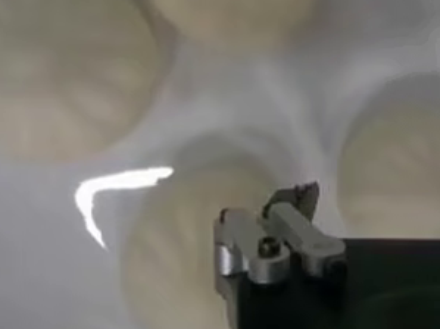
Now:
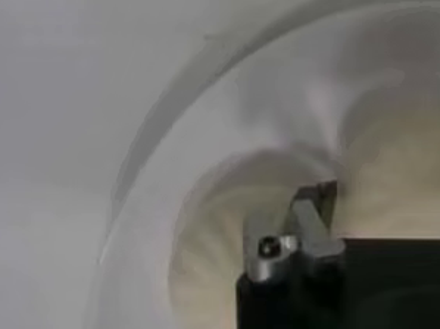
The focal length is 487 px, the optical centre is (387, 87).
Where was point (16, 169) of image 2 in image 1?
out of view
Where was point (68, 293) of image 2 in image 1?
out of view
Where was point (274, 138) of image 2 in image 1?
out of view
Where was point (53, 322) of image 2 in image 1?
out of view
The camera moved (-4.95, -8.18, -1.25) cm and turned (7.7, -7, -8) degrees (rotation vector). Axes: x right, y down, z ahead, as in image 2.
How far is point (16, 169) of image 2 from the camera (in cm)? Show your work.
Same point in image 1: out of view, so can't triangulate
Depth: about 22.9 cm
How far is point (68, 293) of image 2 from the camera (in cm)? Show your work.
Same point in image 1: out of view, so can't triangulate
Depth: about 23.0 cm
